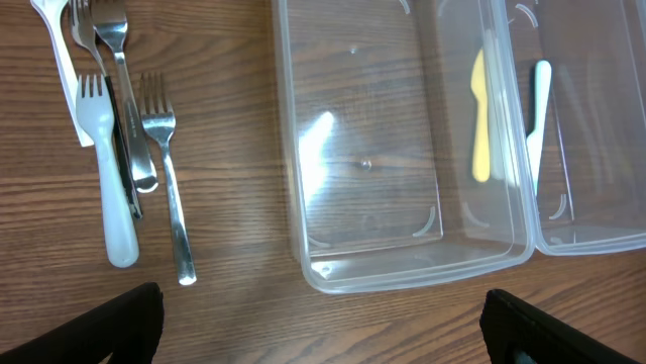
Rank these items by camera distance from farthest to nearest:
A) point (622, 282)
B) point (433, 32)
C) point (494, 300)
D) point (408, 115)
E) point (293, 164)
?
point (622, 282) > point (433, 32) > point (408, 115) > point (293, 164) > point (494, 300)

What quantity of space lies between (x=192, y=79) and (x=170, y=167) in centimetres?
8.2

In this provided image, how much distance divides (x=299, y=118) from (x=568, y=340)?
0.907ft

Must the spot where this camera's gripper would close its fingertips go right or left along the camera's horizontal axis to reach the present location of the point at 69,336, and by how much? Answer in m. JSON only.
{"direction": "left", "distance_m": 0.049}

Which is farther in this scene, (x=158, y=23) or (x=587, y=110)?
(x=587, y=110)

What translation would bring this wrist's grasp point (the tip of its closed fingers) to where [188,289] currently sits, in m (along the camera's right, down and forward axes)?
(-0.111, 0.054, 0.174)

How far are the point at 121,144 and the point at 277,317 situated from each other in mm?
195

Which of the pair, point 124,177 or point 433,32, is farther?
point 433,32

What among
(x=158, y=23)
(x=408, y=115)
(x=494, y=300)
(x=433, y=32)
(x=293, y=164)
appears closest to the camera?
(x=494, y=300)

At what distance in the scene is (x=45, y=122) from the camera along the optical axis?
0.840ft

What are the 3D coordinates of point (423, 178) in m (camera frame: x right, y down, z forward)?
(0.105, -0.005, 0.345)

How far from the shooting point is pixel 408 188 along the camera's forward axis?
1.109 feet

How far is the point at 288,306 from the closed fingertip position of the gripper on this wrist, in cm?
21.1

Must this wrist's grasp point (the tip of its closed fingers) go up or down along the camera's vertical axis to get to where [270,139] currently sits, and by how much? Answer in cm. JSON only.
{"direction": "up", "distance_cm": 7.5}

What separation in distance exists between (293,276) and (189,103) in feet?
0.587

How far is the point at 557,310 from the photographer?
1.223ft

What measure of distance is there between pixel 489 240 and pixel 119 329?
308 mm

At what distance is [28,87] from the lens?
256 mm

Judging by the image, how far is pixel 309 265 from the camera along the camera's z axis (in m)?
0.204

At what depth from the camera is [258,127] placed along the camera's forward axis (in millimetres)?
303

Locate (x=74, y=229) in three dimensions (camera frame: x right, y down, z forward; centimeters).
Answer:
(-19.4, 3.6, 25.2)

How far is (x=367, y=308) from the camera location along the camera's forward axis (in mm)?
310

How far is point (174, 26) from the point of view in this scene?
0.962 feet

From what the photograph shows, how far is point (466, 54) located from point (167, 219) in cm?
36.5

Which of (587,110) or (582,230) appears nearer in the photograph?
(582,230)

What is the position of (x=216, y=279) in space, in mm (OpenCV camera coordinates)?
(-91, 81, 276)

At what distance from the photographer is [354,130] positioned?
0.329m
